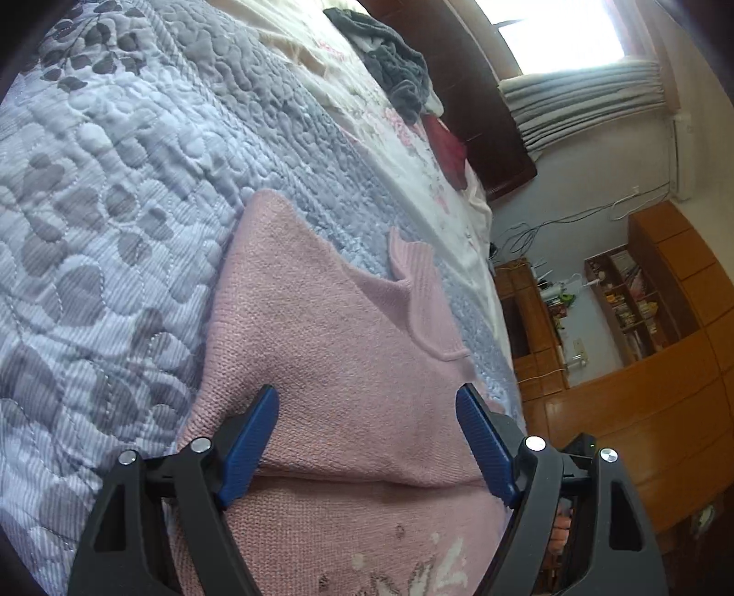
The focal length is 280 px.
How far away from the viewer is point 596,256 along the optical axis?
204.6 centimetres

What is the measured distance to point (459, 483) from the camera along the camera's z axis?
0.819 ft

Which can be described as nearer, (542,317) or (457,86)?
(457,86)

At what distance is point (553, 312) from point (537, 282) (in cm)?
37.4

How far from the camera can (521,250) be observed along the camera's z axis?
2.12 meters

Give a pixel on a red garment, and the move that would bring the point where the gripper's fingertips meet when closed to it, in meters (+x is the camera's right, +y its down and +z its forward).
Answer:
(447, 146), offset (0.350, -0.747, 0.905)

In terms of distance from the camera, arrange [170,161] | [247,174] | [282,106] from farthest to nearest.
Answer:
1. [282,106]
2. [247,174]
3. [170,161]

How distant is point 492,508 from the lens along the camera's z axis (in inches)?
12.22

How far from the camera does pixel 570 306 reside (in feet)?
7.34

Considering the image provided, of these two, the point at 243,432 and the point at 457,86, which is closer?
the point at 243,432

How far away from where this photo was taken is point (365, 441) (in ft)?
0.52

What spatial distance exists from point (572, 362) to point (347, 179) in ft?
8.12

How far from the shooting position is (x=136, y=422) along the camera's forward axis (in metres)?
0.07

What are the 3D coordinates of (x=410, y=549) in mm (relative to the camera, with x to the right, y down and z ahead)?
(35, 188, 161)

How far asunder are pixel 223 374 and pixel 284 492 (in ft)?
0.21

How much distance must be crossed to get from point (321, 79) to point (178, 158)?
1.305 ft

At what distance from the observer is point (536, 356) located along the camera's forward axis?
5.509 feet

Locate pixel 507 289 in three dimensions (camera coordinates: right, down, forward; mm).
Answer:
(1164, -183, 2117)
